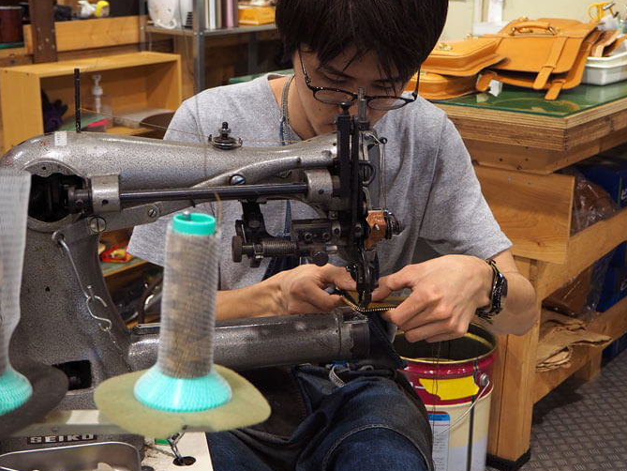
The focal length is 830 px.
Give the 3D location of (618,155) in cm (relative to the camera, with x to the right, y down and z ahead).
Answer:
(107, -28, 291)

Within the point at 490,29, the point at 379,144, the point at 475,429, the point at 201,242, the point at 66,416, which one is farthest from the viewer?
the point at 490,29

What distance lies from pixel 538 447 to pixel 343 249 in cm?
170

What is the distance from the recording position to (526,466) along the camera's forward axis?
7.72ft

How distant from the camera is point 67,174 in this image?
2.92 ft

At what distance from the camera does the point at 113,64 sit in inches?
108

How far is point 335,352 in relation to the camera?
1045mm

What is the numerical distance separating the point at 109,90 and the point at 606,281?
1.89 metres

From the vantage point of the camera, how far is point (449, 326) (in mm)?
1086

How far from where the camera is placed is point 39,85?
249cm

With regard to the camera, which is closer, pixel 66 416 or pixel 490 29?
pixel 66 416

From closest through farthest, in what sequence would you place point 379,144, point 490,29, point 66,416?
1. point 66,416
2. point 379,144
3. point 490,29

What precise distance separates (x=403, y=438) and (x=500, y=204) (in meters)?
1.18

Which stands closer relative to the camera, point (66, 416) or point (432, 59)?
point (66, 416)

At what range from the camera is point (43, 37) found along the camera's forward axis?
2.71 metres

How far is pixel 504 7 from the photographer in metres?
3.24

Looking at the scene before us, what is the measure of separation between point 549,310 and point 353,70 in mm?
1795

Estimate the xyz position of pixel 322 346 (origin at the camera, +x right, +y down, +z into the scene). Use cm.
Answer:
(1, 14, 104)

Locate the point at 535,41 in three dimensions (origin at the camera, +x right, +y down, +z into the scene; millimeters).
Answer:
(593, -517, 2217)

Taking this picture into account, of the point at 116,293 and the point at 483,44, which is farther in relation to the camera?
the point at 116,293

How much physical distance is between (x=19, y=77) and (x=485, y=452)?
5.77 ft

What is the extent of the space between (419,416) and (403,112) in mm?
575

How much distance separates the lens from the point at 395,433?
106cm
